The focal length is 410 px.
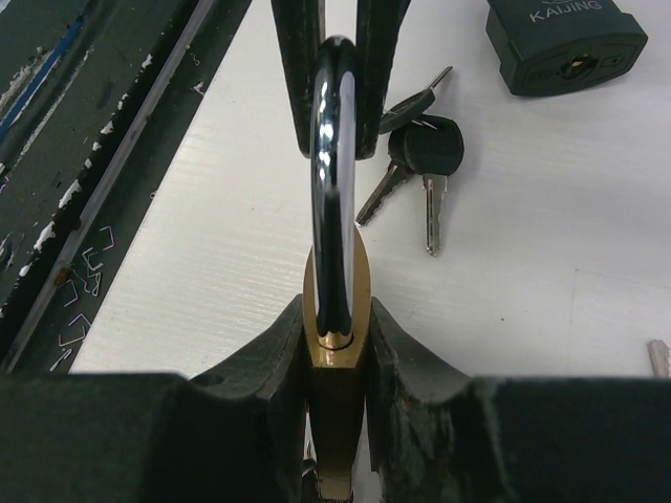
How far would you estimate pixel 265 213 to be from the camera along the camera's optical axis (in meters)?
0.189

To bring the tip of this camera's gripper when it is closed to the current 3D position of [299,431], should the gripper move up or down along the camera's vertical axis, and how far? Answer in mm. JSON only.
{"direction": "down", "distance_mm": 29}

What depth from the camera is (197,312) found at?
0.568 feet

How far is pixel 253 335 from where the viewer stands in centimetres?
16.7

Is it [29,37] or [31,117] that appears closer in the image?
[31,117]

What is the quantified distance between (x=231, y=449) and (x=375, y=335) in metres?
0.059

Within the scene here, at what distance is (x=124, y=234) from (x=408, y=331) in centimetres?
15.4

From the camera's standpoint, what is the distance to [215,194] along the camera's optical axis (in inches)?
7.73

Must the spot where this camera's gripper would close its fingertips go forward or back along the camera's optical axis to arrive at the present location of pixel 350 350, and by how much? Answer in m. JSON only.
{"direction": "back", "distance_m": 0.058}

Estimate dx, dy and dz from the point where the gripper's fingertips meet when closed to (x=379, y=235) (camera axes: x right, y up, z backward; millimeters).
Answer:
(18, 28, -29)

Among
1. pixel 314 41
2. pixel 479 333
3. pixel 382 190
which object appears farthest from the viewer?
pixel 382 190

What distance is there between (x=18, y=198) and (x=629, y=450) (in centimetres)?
26.0

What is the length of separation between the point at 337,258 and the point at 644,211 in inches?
6.16

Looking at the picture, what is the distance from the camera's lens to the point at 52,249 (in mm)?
200

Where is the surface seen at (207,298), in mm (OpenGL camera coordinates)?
(-56, -18, -175)

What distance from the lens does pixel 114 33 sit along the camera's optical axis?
25.0 centimetres

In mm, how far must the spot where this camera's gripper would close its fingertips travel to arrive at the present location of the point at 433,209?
62

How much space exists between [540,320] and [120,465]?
0.158 metres

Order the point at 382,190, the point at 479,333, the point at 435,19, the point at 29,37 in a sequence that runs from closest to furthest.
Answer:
the point at 479,333 < the point at 382,190 < the point at 435,19 < the point at 29,37

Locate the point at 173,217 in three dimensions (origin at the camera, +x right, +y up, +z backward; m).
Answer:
(-0.078, 0.018, -0.194)

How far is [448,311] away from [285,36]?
0.118 meters

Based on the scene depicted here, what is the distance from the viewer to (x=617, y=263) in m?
0.162

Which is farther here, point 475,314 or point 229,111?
point 229,111

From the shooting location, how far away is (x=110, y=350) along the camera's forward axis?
17.0cm

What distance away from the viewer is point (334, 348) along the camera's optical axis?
90 millimetres

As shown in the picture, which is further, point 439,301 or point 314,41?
point 439,301

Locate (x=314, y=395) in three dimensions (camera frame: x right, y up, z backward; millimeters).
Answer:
(-6, -32, -94)
